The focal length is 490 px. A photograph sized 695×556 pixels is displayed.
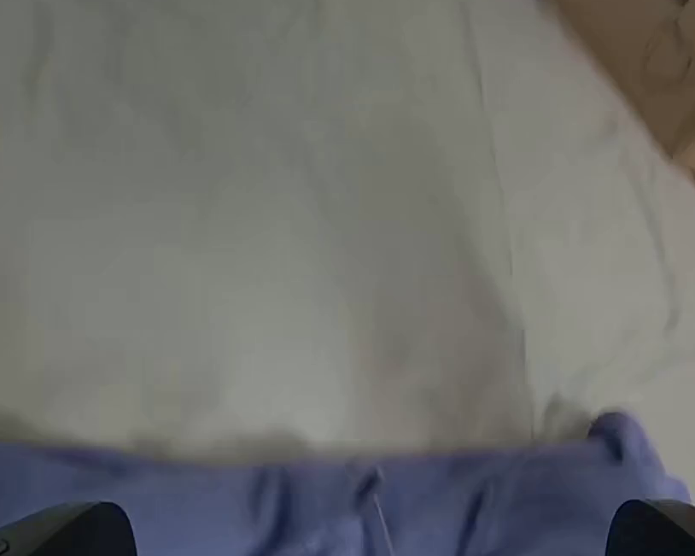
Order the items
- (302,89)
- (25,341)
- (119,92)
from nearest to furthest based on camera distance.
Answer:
(25,341)
(119,92)
(302,89)

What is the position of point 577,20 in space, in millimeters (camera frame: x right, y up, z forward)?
(483, 552, 858)

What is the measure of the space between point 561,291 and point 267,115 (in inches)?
10.66

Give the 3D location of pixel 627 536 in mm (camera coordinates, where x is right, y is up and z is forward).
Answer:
(58, -54, 80)

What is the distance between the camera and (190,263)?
0.878 ft

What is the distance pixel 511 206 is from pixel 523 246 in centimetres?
4.3

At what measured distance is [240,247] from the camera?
28.5 centimetres

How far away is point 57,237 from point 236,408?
0.463 ft

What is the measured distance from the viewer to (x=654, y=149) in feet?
2.091

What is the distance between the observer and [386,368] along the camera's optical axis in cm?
27.5

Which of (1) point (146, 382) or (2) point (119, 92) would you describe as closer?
(1) point (146, 382)

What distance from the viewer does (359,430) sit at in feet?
0.820

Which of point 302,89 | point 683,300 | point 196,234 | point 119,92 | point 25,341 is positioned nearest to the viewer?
point 25,341

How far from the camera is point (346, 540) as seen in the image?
0.608 feet

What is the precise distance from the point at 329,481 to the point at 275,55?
356 mm

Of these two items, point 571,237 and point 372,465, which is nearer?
point 372,465

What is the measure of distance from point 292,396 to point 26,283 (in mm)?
157

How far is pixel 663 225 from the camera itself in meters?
0.503

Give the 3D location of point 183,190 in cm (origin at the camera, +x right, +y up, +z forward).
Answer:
(-10.4, 5.5, 29.2)

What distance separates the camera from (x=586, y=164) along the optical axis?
50.4 centimetres

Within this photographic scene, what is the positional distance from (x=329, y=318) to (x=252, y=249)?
0.204 ft

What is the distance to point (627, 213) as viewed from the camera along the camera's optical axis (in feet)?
1.579

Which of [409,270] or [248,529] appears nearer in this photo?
[248,529]
